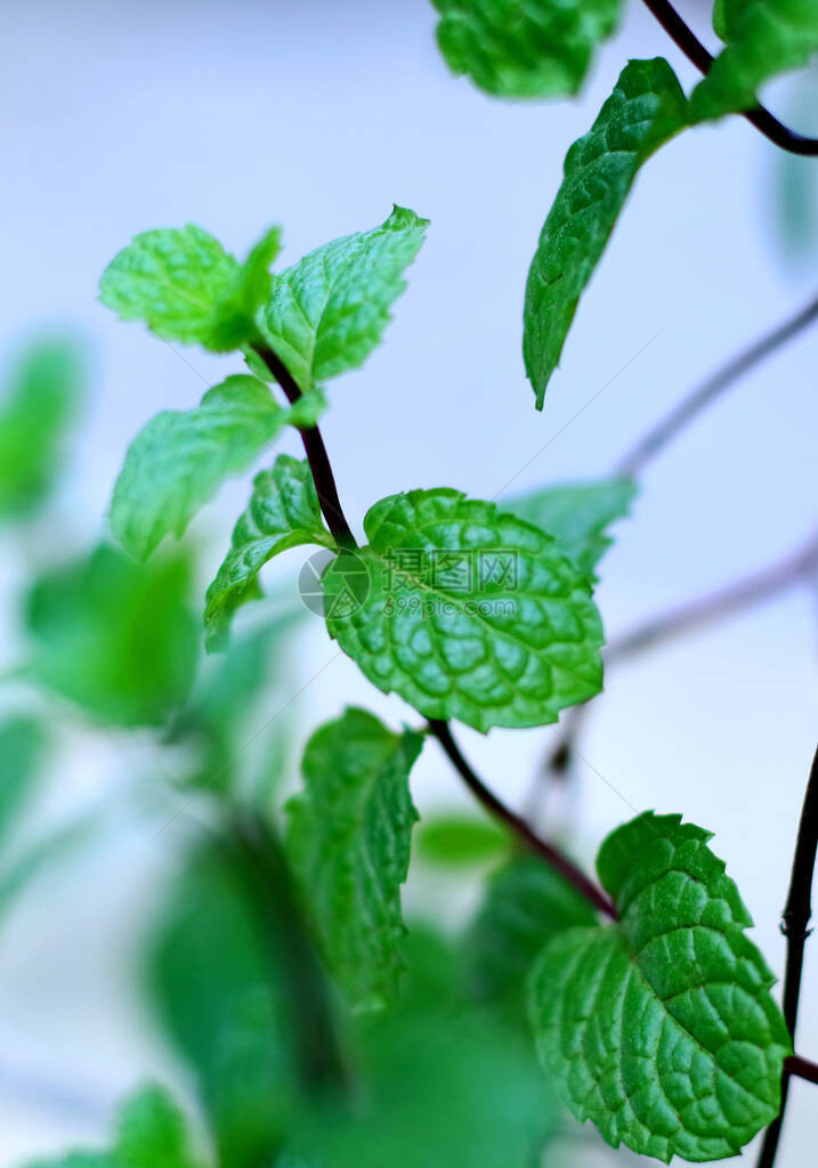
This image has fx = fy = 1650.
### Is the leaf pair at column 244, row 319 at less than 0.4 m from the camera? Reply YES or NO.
YES

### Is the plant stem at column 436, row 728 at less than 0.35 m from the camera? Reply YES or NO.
YES

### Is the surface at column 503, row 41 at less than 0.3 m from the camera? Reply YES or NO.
YES

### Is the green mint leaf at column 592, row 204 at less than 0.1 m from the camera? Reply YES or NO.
NO

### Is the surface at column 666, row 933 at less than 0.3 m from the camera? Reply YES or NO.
YES

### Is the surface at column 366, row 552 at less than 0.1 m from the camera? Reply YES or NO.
NO

